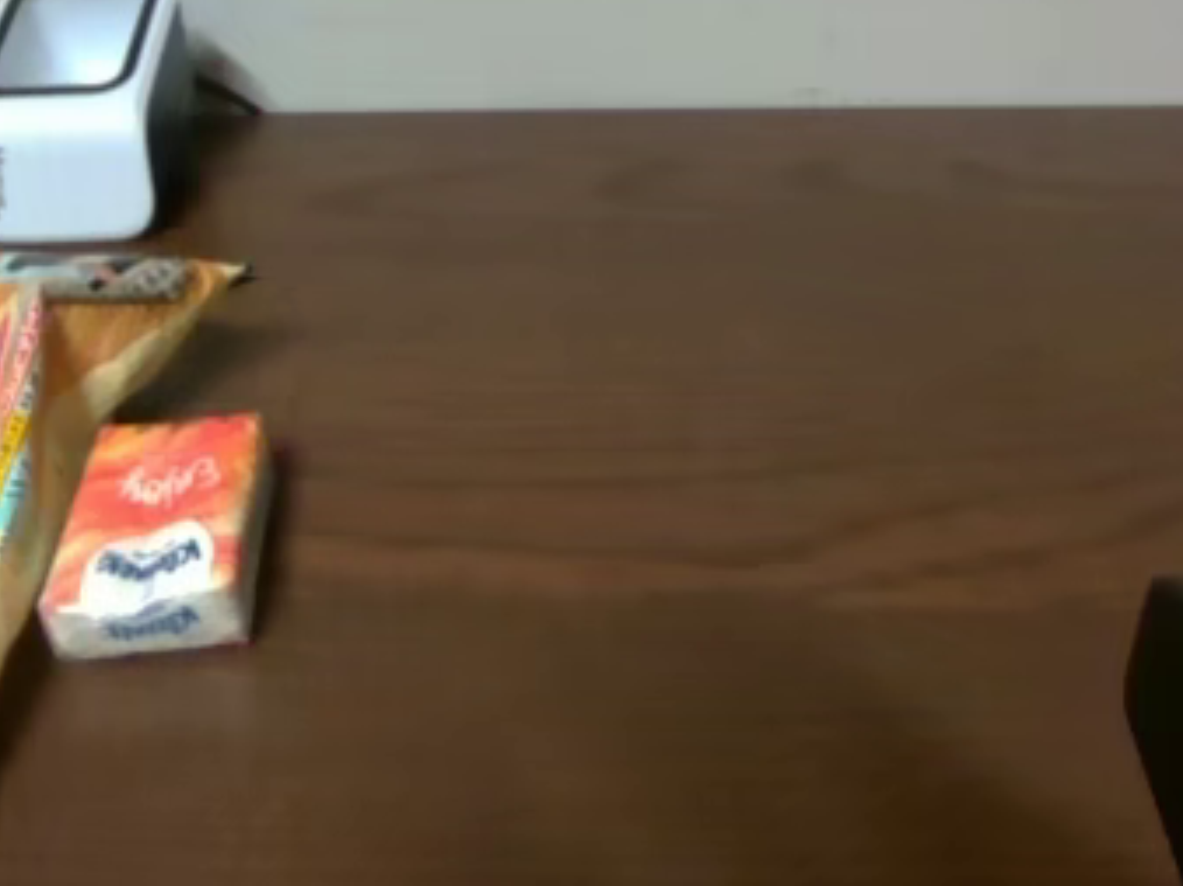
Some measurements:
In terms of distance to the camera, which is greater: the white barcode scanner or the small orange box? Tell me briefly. Farther: the white barcode scanner
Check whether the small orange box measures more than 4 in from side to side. Nope
